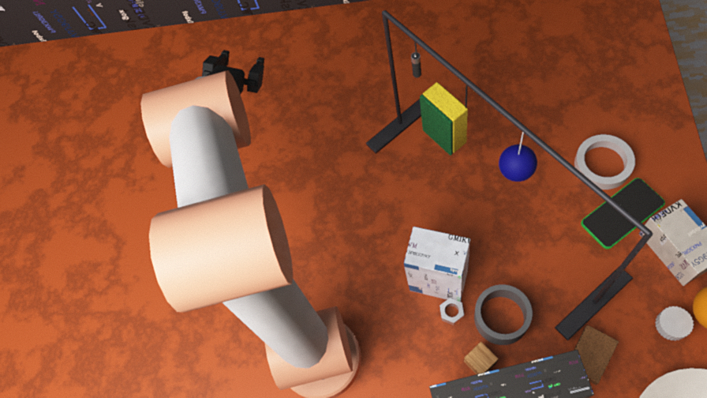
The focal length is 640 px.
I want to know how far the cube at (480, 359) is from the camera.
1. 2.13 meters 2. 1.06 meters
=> 2. 1.06 meters
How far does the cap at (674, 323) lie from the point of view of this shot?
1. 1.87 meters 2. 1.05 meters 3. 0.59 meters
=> 2. 1.05 meters
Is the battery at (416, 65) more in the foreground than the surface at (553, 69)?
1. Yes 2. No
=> 1. Yes
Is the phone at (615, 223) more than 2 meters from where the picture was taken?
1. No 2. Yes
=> 1. No
